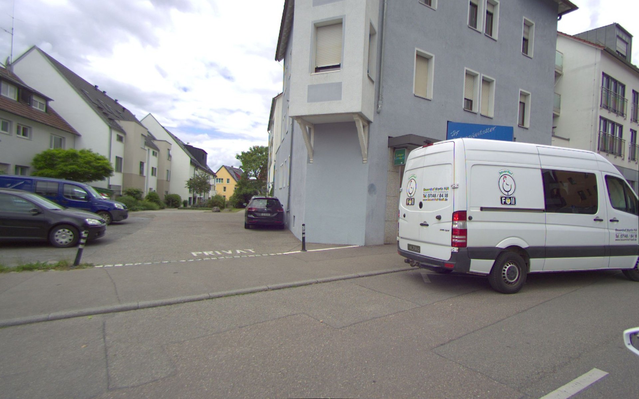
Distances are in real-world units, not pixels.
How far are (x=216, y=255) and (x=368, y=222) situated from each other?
4760 mm

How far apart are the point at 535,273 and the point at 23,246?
40.7 ft

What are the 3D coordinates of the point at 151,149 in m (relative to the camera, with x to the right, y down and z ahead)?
(-21.92, -6.45, 42.11)

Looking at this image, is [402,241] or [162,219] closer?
[402,241]

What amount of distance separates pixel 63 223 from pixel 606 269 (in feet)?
45.2

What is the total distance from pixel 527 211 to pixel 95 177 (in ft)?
91.2

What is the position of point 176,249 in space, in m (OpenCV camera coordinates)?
(-3.86, 1.23, 8.74)

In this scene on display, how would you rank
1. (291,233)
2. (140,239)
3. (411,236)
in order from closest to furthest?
(411,236) < (140,239) < (291,233)

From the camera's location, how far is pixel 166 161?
152ft

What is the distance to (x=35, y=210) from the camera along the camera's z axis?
853 cm

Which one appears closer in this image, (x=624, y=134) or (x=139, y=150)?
(x=624, y=134)

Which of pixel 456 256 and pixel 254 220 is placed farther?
pixel 254 220

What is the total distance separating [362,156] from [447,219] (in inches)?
209

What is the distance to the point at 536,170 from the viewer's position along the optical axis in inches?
233

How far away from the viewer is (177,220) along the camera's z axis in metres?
16.1

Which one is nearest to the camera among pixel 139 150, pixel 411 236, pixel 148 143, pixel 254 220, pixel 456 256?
pixel 456 256

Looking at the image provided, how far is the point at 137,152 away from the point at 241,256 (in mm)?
32555

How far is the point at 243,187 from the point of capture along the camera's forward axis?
171 feet

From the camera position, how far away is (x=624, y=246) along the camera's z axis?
256 inches

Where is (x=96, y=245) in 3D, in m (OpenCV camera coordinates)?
(-6.22, 1.16, 9.03)

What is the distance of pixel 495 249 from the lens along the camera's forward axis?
5.52 metres

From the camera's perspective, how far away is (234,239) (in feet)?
35.7

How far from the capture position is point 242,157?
5339 centimetres
